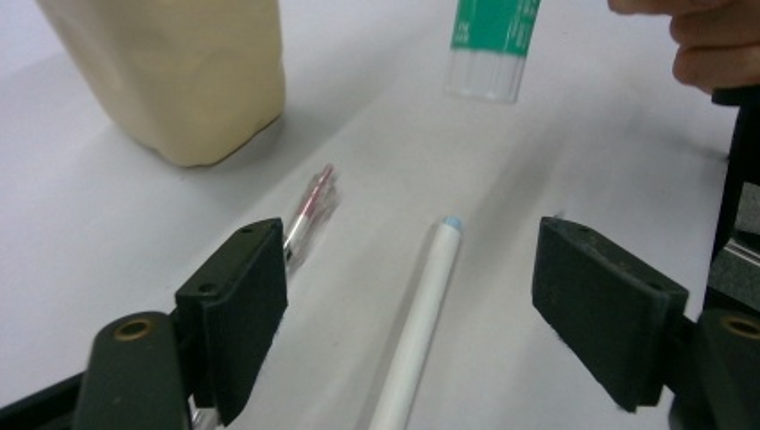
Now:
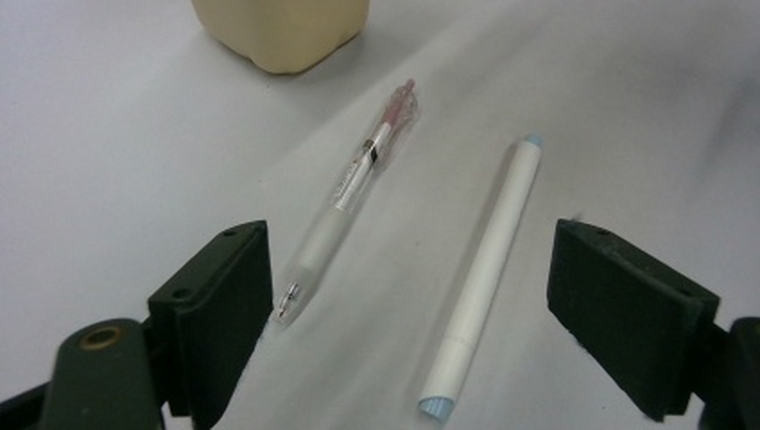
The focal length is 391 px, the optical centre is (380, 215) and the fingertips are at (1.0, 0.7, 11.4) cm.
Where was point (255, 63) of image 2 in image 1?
[166, 158]
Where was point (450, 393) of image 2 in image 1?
out of view
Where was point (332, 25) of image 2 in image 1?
[245, 116]
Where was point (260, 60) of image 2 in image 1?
[171, 154]
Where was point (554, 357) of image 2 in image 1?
out of view
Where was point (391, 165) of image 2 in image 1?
[309, 258]
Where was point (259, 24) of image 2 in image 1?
[162, 124]
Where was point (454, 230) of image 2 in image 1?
[374, 324]
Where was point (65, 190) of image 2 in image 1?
out of view
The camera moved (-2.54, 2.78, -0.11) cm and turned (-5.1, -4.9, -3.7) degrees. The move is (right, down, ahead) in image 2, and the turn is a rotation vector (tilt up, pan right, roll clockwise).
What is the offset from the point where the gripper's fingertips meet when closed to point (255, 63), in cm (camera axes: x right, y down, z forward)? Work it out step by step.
Same point in image 1: (166, 158)
Lens distortion: small
With the camera's turn undone = (166, 158) rotated by (5.1, 4.9, 3.7) degrees = (209, 113)
Disparity in y = 113 − 63 = 50 px
Pixels from centre = 113 − 215 = -102 px
Depth = (focal length × move down − pixels from centre × move ahead) / disparity = (391 × 2.78 − (-102) × (-0.11)) / 50 = (1086.98 − 11.22) / 50 = 1075.76 / 50 = 21.5 cm
Right of the camera = (x − centre x) × depth / focal length = (255 − 380) × 21.5 / 391 = -6.9 cm
Down from the camera = (y − centre y) × depth / focal length = (63 − 215) × 21.5 / 391 = -8.4 cm
From the fingertips = (right, down, depth) − fingertips = (-6.9, -8.4, 21.5) − (1.0, 0.7, 11.4) = (-7.9, -9.1, 10.1) cm
Between the fingers? no
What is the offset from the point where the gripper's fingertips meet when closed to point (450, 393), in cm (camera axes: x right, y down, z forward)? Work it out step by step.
Same point in image 1: out of view, so can't triangulate
Depth by eye ≈ 14.3 cm
Right of the camera = (x − centre x) × depth / focal length = (450 − 380) × 14.3 / 391 = 2.6 cm
Down from the camera = (y − centre y) × depth / focal length = (393 − 215) × 14.3 / 391 = 6.5 cm
From the fingertips = (right, down, depth) − fingertips = (2.6, 6.5, 14.3) − (1.0, 0.7, 11.4) = (1.6, 5.8, 2.9) cm
Between the fingers? no
